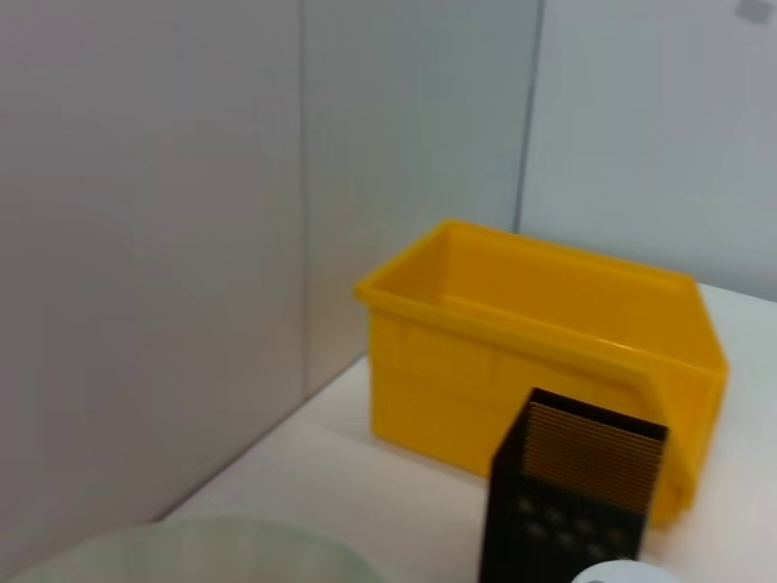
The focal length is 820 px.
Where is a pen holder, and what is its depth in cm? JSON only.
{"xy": [576, 502], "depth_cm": 36.7}
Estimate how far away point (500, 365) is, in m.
0.486
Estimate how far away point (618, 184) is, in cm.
86.4
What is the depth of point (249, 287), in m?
0.508
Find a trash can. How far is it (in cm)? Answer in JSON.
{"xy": [541, 340], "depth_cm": 46.4}
